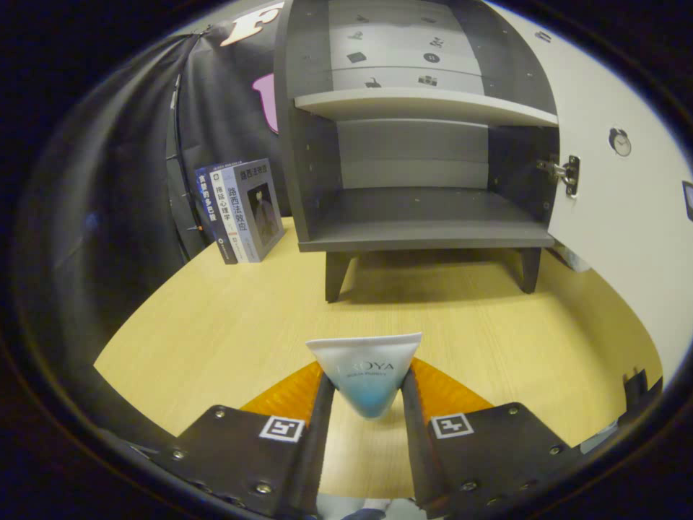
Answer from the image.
what depth is the point at 427,406 at
I need it in cm. Round it.
Answer:
8
Camera distance of the point at 382,362, in cm? Round it.
Answer:
10
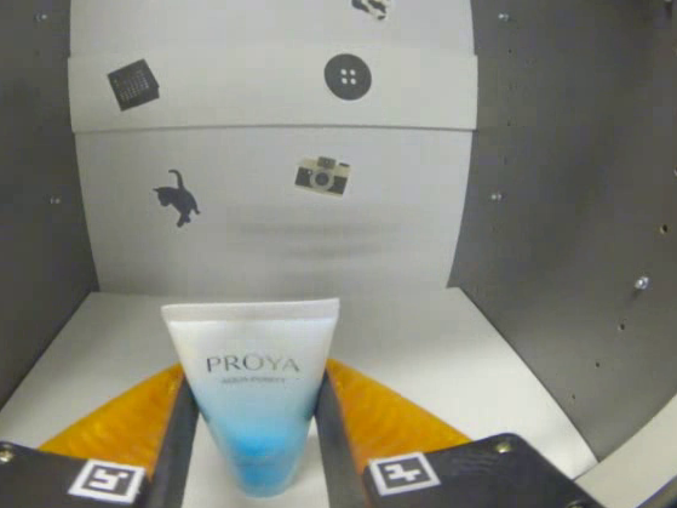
what depth is the point at 267,256 at
I need it in cm. Round it.
Answer:
33
Camera distance of the point at 138,38, in cm? Round it.
Answer:
23
